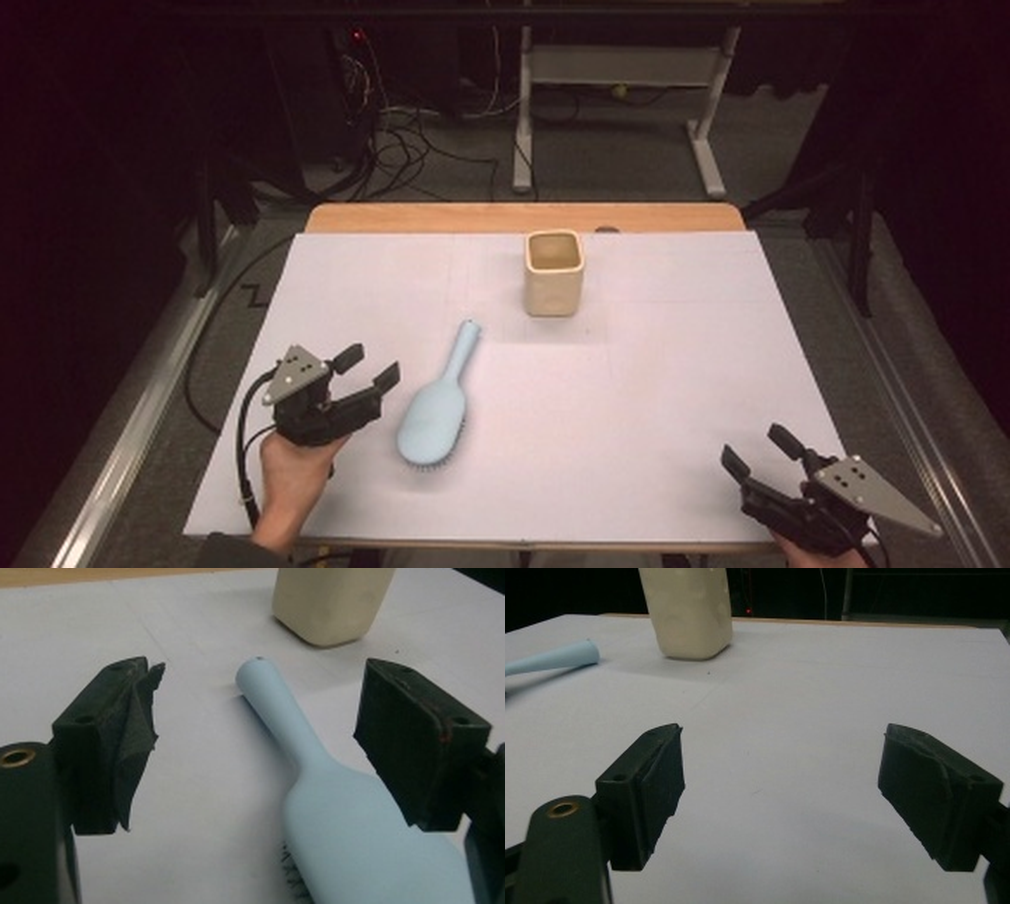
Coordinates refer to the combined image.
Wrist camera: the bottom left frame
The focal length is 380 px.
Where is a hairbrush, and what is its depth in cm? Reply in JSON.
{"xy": [354, 822], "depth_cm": 16.4}
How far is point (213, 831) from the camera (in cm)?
19.5
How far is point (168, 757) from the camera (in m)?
0.23
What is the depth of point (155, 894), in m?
0.17
